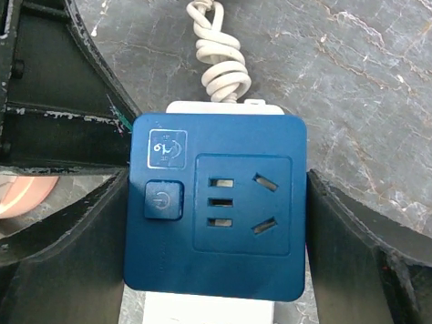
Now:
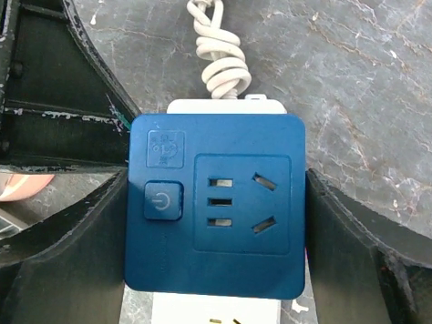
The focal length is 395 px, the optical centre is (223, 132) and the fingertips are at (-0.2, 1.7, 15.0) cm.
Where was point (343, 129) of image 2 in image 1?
[350, 152]
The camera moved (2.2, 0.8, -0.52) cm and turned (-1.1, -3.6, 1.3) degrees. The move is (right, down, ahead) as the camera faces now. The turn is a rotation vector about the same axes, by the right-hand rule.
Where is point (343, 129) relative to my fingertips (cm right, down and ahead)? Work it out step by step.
In image 1: (350, 152)
Lens distortion: small
Corrected for the turn = (350, 152) rotated by (1.1, 3.6, -1.3) degrees = (378, 142)
Disparity in x = 378 - 343 = 35 px
Pixels from centre = 378 - 223 = 155 px
Depth = (focal length · move right - pixels from centre · move ahead) / disparity = (395 · 2.2 - 155 · (-0.52)) / 35 = (869 - (-80.6)) / 35 = 949.6 / 35 = 27.1 cm
Right of the camera = (x - centre x) · depth / focal length = (343 - 223) · 27.1 / 395 = 8.2 cm
Down from the camera = (y - centre y) · depth / focal length = (129 - 132) · 27.1 / 395 = -0.2 cm
Offset = (right, down, depth) - fingertips = (8.2, -0.2, 27.1) - (-0.2, 1.7, 15.0) = (8.4, -1.9, 12.1) cm
Would the fingertips close on that exact spot? no
